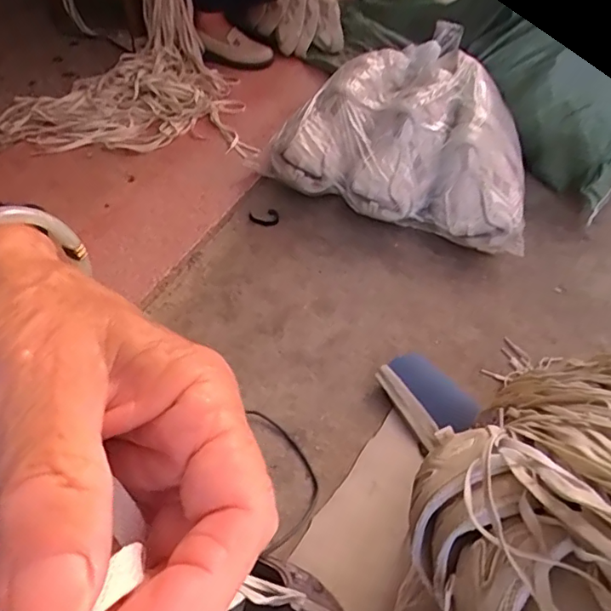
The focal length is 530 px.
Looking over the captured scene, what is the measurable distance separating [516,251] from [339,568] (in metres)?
0.610

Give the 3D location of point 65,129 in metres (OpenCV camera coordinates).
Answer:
(-0.527, -0.385, 1.166)

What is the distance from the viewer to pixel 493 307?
89.7 cm

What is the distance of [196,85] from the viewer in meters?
1.339

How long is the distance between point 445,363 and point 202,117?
2.723 feet

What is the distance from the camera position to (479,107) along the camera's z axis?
3.020 ft

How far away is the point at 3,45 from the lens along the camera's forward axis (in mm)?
1533

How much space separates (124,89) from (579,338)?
1.107 metres

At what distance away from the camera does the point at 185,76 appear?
1345 millimetres

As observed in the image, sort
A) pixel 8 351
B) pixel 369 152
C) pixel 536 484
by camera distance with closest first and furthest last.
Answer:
pixel 8 351 < pixel 536 484 < pixel 369 152

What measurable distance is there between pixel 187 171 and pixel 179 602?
42.23 inches

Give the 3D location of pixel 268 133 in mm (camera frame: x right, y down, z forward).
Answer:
(-79, -369, 1141)

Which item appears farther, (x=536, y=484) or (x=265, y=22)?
(x=265, y=22)

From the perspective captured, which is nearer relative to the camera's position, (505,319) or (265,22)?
(505,319)

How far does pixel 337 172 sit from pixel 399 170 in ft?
0.369

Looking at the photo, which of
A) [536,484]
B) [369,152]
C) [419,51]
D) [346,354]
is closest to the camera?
[536,484]

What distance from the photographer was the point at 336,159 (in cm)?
100.6

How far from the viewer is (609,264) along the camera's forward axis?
1036 mm

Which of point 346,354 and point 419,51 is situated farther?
point 419,51

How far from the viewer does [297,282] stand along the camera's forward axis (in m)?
0.934

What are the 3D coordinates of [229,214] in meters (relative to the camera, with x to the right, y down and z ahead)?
(-0.148, -0.178, 1.036)

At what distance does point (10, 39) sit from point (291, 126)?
1053mm

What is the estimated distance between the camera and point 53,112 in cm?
122.5
